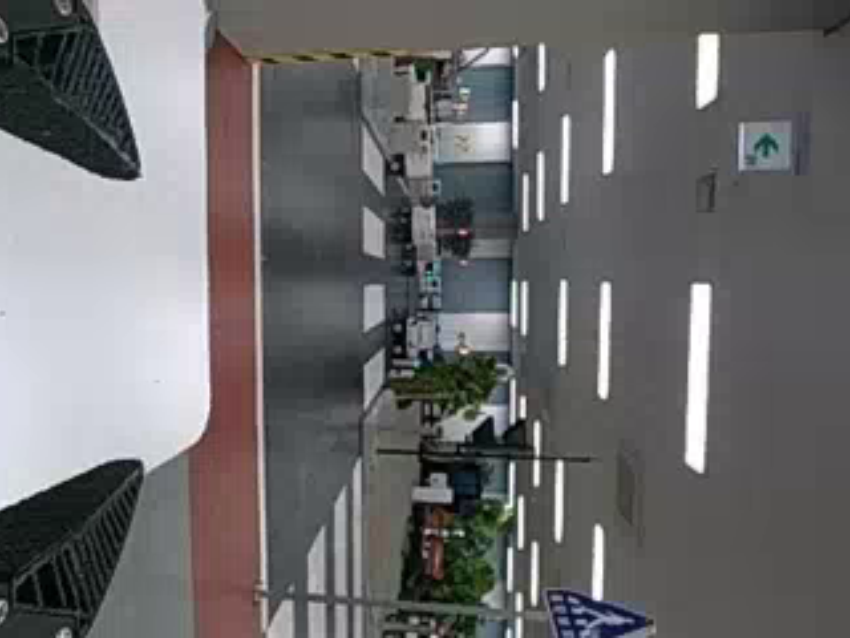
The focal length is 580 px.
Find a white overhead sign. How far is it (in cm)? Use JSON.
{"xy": [763, 136], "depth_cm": 272.3}
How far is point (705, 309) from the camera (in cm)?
377.4
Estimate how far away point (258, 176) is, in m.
3.36
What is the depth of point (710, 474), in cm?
369.9
